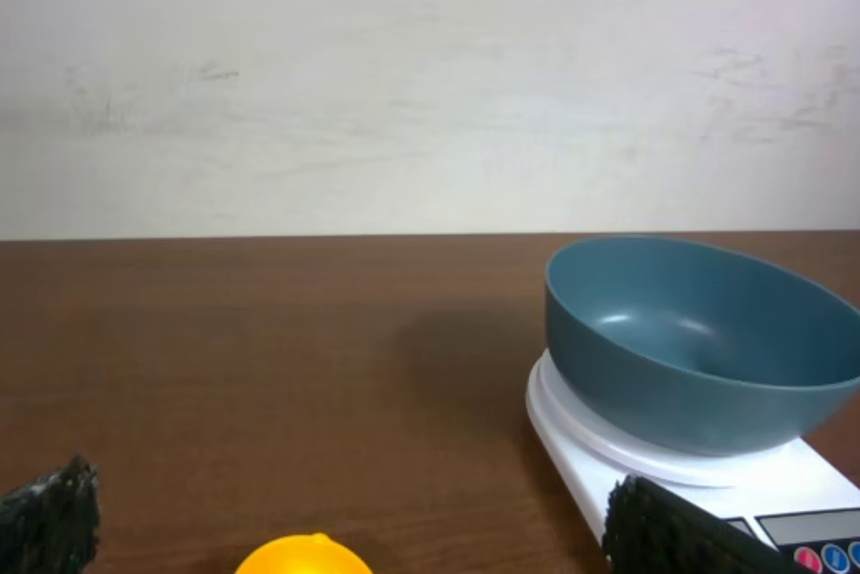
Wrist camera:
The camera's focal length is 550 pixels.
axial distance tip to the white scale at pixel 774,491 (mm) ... 149
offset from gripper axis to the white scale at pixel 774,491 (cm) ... right 22 and down 15
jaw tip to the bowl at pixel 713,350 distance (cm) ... 36
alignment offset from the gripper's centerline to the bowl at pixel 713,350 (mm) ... right 235 and down 115
